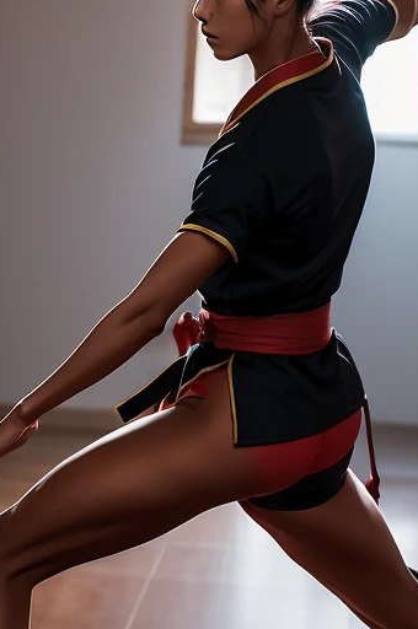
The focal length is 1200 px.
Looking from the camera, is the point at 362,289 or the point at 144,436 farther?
the point at 362,289

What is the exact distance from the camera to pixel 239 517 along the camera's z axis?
378cm

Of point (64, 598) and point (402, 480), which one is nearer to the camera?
point (64, 598)

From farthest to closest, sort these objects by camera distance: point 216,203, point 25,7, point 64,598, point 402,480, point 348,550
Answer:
point 25,7 → point 402,480 → point 64,598 → point 348,550 → point 216,203

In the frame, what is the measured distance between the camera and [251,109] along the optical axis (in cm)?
140

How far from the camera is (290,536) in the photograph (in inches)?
64.2

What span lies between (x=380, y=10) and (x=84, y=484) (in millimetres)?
857

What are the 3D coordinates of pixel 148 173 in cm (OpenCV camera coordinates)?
(-27, -63, 534)

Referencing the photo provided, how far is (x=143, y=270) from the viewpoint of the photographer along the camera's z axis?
5.39 m

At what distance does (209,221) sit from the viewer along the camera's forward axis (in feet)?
4.39

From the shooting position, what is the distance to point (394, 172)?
18.1 ft

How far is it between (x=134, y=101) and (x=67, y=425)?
147 centimetres

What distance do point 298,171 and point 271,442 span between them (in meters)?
0.32

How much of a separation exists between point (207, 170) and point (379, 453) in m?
3.70

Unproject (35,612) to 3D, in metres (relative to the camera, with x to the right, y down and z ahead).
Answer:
(-0.39, 0.67, 2.71)

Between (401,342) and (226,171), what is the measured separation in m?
4.25

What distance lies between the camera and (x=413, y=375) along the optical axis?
552 cm

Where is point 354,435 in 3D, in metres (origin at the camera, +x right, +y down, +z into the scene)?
(0.19, 0.16, 1.56)

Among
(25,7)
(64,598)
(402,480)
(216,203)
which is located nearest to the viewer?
(216,203)

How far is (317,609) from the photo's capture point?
2.83 metres

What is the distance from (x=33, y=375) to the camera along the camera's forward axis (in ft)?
17.7

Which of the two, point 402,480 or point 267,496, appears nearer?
point 267,496

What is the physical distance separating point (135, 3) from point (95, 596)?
3.20m
